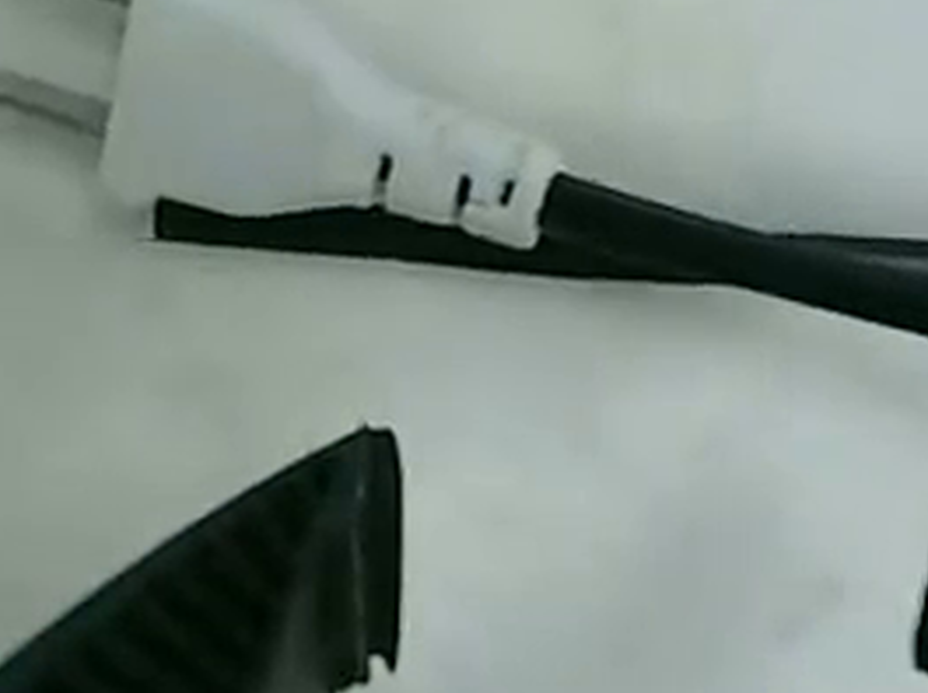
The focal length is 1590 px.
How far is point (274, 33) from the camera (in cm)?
15.0
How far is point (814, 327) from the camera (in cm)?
15.5
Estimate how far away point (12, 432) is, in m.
0.17
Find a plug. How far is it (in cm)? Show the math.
Location: (250, 117)
Opposite edges: (201, 205), (317, 14)
Apparent size = sqrt((317 - 201)**2 + (205 - 14)**2) = 223 px
True size ~ 2.3 cm
Depth = focal length * true size / apparent size = 1590 * 2.3 / 223 = 16.4 cm
